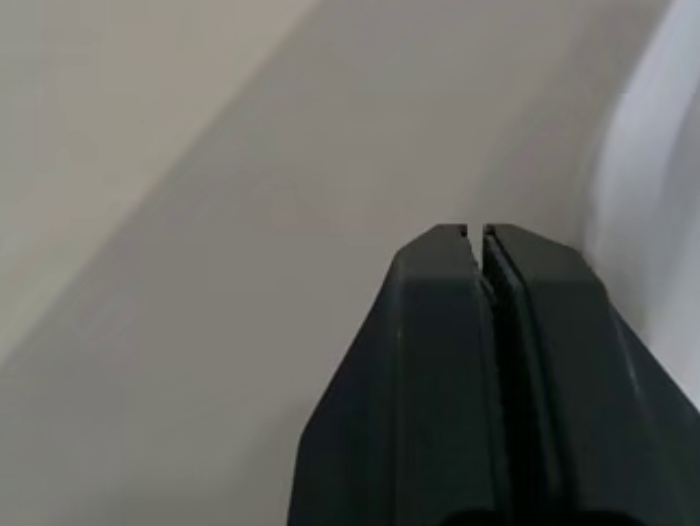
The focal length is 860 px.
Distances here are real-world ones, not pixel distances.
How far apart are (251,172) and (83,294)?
62 millimetres

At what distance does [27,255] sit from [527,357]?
222 millimetres

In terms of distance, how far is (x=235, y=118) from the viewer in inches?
11.65

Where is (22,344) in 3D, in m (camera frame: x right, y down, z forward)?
(-0.086, 0.021, 0.236)

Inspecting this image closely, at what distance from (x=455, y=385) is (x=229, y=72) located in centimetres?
26.9

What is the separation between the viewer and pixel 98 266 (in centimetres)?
25.3

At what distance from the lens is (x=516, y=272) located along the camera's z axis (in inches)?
3.12

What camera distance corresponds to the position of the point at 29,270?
25.7cm

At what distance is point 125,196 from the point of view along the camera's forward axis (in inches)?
10.82

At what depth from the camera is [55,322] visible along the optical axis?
239mm

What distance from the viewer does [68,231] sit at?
26.7 cm

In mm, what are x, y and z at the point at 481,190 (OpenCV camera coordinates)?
(37, -21, 240)

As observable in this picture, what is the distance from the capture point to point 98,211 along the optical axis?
272 millimetres

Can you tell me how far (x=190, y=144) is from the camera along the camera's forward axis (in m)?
0.29

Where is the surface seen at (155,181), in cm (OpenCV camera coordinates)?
(-6.1, -2.6, 27.8)
